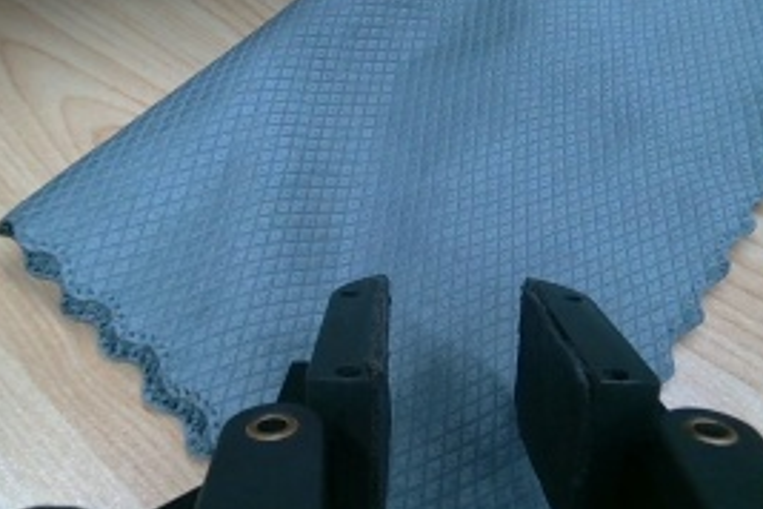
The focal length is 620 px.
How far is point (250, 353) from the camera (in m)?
0.102
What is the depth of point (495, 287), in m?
0.117
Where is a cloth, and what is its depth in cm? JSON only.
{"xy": [470, 130], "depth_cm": 14.6}
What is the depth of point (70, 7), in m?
0.171
